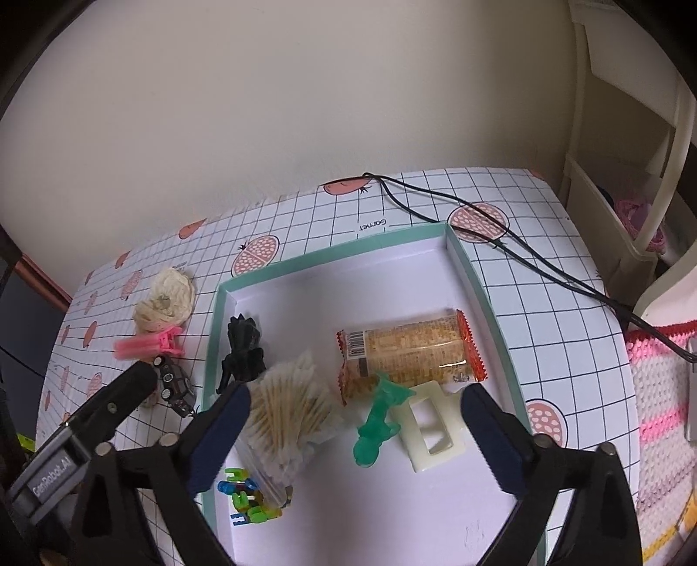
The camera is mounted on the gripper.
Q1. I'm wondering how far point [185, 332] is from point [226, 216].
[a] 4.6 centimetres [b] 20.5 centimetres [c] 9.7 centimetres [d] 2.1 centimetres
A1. b

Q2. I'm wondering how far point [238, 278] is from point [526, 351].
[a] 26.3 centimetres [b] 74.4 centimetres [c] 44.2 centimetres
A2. a

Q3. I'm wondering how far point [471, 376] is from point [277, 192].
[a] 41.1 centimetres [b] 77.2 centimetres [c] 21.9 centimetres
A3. a

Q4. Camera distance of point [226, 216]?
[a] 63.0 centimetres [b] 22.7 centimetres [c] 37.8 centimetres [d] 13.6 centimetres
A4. c

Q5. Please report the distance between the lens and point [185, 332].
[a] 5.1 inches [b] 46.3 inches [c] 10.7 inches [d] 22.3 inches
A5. c

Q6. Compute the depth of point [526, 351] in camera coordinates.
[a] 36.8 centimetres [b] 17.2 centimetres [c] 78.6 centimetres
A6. b

